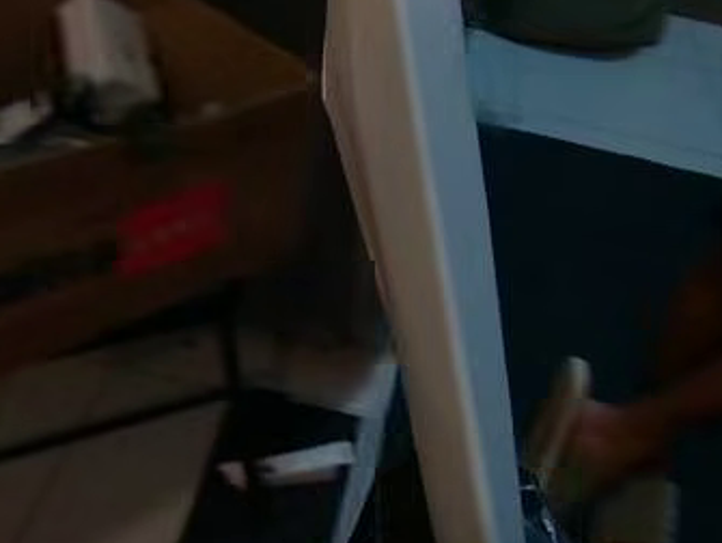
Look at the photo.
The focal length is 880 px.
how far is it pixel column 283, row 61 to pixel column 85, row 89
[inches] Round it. 7
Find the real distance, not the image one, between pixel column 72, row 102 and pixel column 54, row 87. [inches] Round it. 2
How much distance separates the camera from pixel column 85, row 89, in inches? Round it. 30
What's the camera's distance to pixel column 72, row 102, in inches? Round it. 30
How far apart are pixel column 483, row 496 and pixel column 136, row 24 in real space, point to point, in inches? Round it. 32
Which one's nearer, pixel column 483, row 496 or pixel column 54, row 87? pixel column 483, row 496
